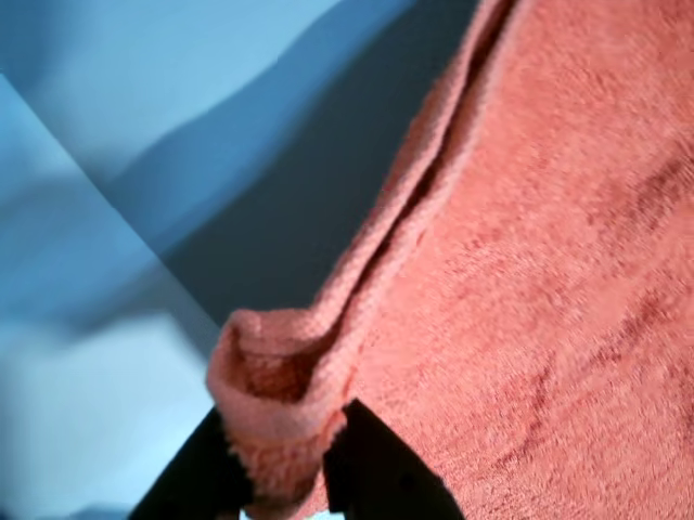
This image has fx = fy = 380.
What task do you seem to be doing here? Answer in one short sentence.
I seem to be holding up a piece of fabric by its edge, perhaps to fold or hang it.
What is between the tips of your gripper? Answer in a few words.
A corner of the pinkish-orange cloth
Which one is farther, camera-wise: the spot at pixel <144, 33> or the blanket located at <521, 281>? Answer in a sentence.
In this photo, of the spot at pixel <144, 33> and the blanket located at <521, 281>, the more distant one is the blanket located at <521, 281>.
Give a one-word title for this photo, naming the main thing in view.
Towel
